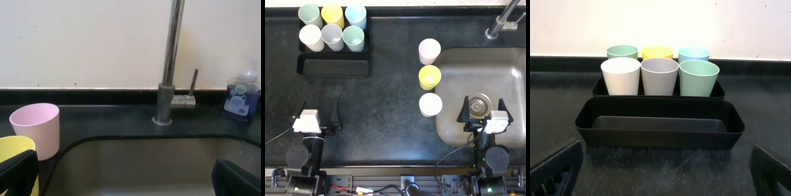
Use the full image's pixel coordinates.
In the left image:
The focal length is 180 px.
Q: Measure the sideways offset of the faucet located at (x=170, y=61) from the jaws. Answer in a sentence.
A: The side-to-side move that centers the gripper on the faucet located at (x=170, y=61) is 8.8 centimeters right.
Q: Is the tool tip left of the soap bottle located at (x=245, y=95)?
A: Yep
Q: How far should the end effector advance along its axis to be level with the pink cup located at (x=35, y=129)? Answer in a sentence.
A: The approach-axis offset between the TCP and the pink cup located at (x=35, y=129) is 15.0 centimeters.
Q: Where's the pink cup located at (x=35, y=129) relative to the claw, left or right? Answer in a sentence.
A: With the gripper as reference, the pink cup located at (x=35, y=129) sits to the left.
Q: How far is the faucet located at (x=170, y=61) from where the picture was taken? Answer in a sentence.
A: The faucet located at (x=170, y=61) is at a depth of 37.3 centimeters.
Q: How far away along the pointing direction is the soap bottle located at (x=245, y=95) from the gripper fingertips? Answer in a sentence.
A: The fingertips would draw level with the soap bottle located at (x=245, y=95) after a forward move of 31.8 centimeters.
